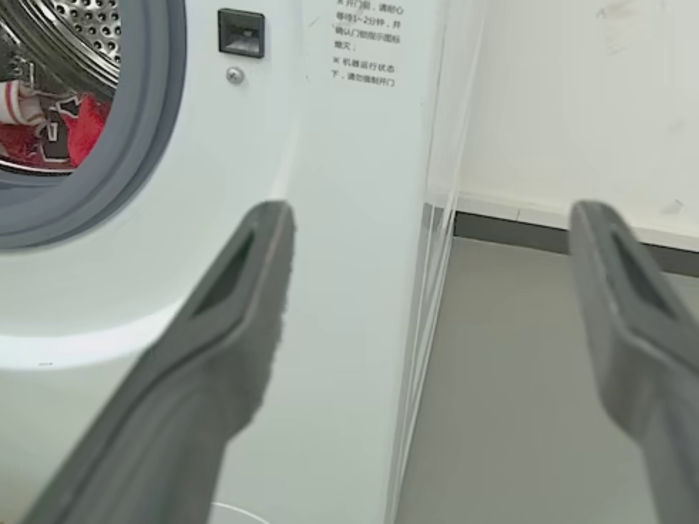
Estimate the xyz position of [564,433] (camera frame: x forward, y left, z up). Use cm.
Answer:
(76.6, -23.3, -18.5)

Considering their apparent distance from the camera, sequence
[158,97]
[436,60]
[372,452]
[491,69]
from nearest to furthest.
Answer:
[436,60], [158,97], [372,452], [491,69]

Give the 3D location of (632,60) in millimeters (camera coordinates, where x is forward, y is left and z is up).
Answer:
(848, -362, 257)

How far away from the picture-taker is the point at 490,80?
88.4cm

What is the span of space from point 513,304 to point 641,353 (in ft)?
2.879

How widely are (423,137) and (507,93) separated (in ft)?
2.117

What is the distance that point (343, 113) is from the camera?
12.78 inches

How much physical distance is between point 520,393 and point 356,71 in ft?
1.918

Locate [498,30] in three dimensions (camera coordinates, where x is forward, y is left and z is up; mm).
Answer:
(850, -188, 293)

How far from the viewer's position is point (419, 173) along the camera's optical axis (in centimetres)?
33.4

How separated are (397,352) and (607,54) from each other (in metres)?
0.626

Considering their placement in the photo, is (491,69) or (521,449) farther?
(491,69)

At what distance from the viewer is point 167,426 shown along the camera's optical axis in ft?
0.257

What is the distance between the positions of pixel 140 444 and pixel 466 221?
99.0cm

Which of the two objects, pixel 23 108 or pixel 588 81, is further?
pixel 588 81

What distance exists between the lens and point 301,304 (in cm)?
39.7

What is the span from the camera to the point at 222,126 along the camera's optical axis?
36.8 cm

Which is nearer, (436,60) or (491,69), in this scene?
(436,60)

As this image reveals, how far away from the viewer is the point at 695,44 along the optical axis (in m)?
0.817

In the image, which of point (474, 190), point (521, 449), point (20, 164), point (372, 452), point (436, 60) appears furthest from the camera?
point (474, 190)

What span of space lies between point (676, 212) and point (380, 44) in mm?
787

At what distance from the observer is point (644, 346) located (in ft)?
0.276

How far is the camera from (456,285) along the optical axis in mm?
967
